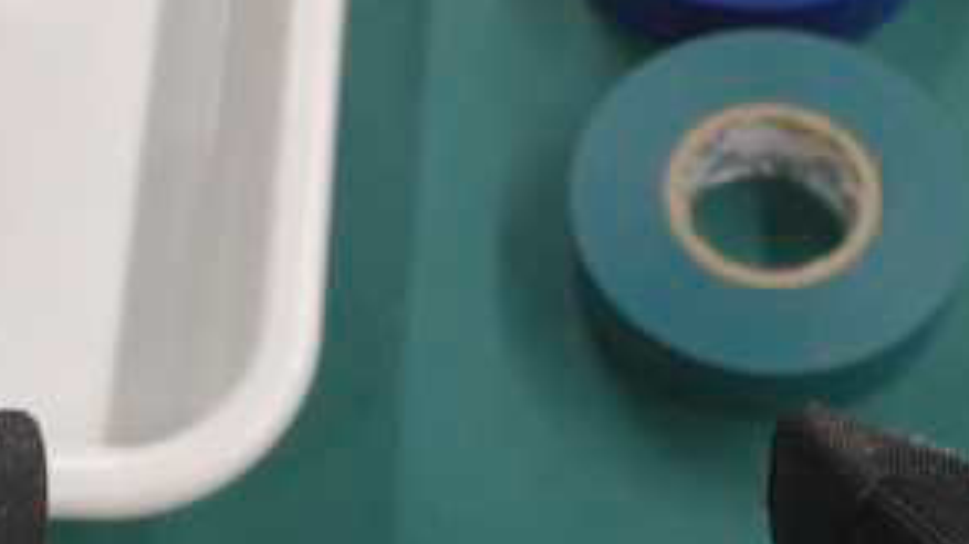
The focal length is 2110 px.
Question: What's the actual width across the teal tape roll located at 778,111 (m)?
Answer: 0.069 meters

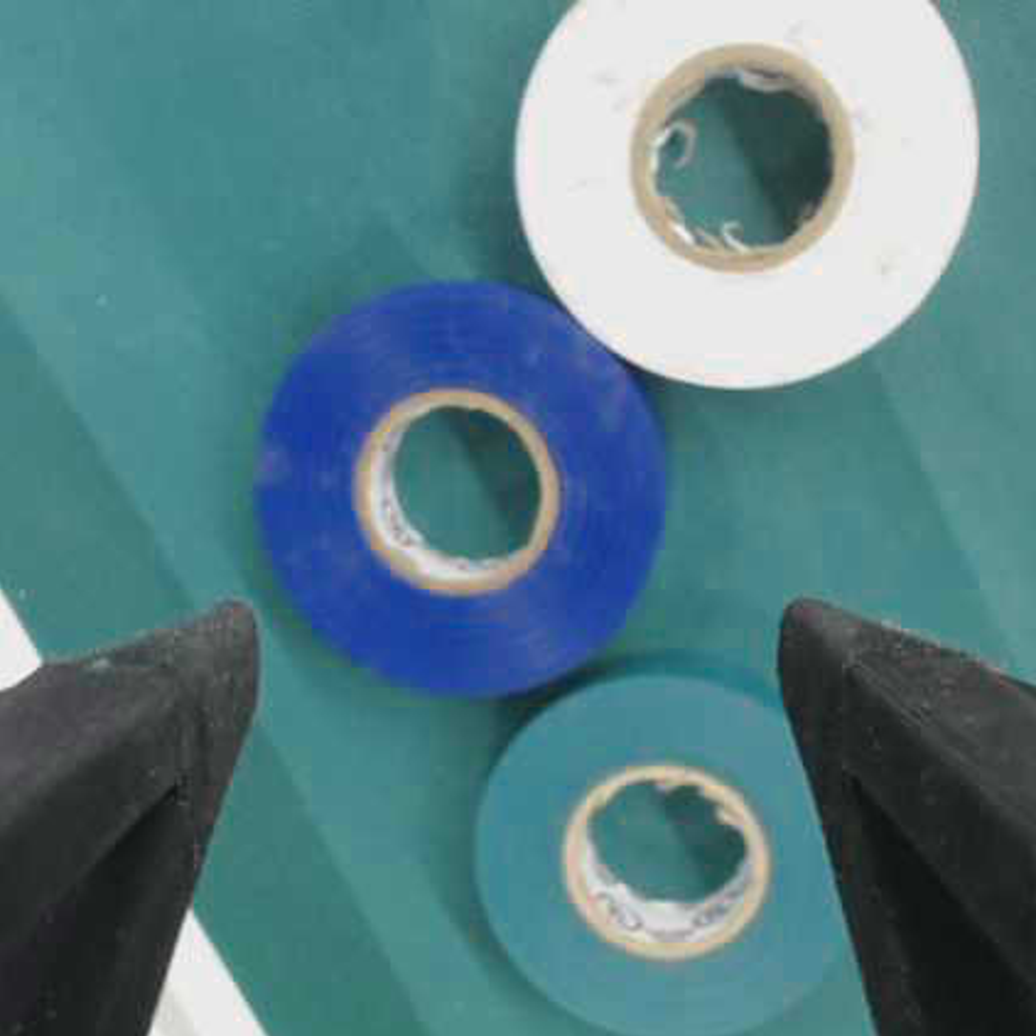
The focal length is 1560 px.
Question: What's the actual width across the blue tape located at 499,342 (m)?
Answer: 0.073 meters

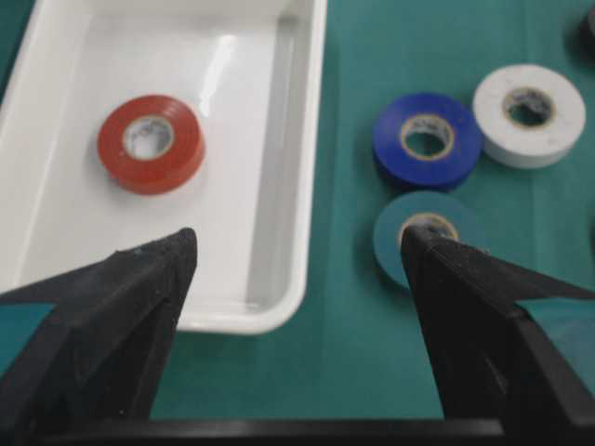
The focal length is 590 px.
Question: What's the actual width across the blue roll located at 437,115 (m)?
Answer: 0.075 meters

